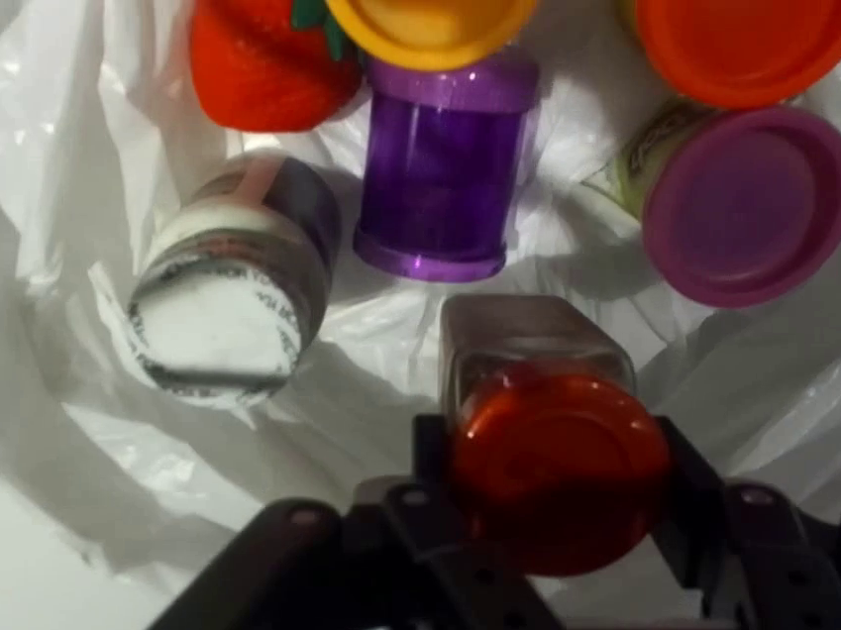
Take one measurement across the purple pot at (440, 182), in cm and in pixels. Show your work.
Real size ≈ 4.2 cm
Opposite edges: (367, 158), (520, 168)
Size in the image = √((520 - 367)² + (168 - 158)²) = 153 px
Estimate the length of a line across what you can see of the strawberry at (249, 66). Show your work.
Real size ≈ 4.2 cm
Opposite edges: (190, 66), (359, 66)
Size in the image = 359 - 190 = 169 px
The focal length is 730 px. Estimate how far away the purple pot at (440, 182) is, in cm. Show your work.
Distance = focal length × real size / size in the image = 730 × 4.2 / 153 = 20.0 cm
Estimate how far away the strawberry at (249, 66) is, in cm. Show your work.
Distance = focal length × real size / size in the image = 730 × 4.2 / 169 = 18.1 cm
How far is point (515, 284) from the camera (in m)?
0.242
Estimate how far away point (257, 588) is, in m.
0.100
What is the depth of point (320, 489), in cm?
20.9
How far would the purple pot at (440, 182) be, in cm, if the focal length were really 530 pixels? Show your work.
Distance = focal length × real size / size in the image = 530 × 4.2 / 153 = 14.5 cm
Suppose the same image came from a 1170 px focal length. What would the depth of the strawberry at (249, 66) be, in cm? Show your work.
Distance = focal length × real size / size in the image = 1170 × 4.2 / 169 = 29.1 cm
